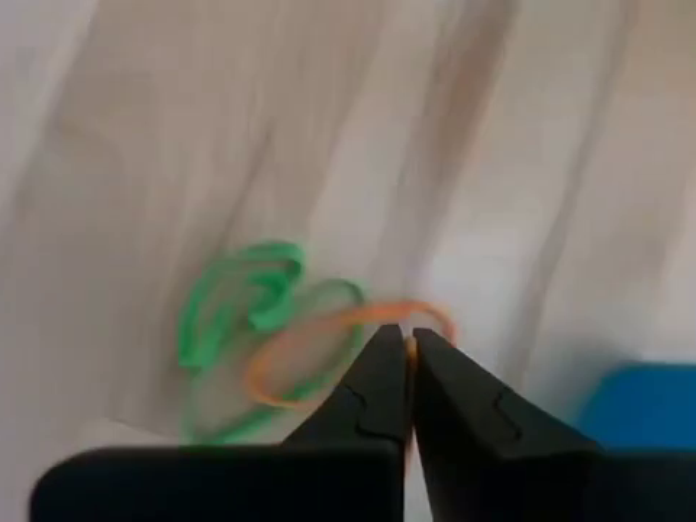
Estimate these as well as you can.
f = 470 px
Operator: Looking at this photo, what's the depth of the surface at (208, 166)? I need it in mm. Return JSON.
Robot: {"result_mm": 164}
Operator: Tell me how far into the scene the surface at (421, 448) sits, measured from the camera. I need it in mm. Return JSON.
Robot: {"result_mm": 88}
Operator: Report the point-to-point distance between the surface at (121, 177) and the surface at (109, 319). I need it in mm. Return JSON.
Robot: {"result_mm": 48}
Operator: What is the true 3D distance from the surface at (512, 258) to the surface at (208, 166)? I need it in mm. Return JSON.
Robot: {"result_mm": 116}
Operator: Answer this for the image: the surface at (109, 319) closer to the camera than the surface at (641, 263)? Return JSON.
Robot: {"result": true}
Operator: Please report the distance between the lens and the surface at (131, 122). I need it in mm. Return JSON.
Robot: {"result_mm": 162}
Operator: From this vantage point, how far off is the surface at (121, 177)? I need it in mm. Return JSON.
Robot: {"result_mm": 160}
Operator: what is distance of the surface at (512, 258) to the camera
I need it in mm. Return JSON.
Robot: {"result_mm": 177}
